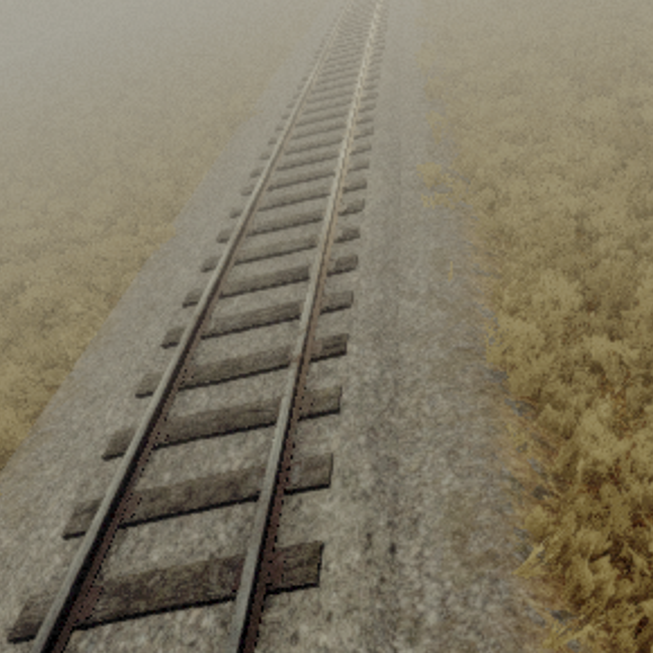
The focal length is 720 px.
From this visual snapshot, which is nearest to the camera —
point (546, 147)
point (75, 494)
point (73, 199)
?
point (75, 494)

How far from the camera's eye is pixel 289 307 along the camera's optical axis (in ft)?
31.2

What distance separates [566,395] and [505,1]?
2570cm

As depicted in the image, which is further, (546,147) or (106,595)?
(546,147)

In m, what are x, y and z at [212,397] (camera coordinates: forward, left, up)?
(8.27, 1.20, -0.81)

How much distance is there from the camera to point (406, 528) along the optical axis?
583cm

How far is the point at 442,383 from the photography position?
7.42 meters

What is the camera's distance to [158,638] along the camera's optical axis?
5.51 m

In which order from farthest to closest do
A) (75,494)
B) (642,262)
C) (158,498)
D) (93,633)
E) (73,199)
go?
(73,199) > (642,262) > (75,494) > (158,498) > (93,633)

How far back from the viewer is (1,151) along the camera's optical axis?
85.0 ft

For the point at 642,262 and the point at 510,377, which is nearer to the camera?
the point at 510,377

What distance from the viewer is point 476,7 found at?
27.9 meters

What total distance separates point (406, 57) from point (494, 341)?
1673 centimetres

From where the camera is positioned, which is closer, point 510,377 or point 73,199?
point 510,377

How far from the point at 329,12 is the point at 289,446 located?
34067 millimetres

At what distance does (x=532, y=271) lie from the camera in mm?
9227

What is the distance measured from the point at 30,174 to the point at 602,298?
18.2m

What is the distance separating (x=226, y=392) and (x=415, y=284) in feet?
9.50

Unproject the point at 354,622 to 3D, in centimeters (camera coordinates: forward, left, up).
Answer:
(506, -22, -212)

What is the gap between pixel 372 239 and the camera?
10819 millimetres

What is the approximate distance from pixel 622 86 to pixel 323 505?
1197 cm

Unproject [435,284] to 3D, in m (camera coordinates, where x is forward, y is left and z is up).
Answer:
(9.35, -1.47, 0.53)

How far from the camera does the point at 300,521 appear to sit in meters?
6.09
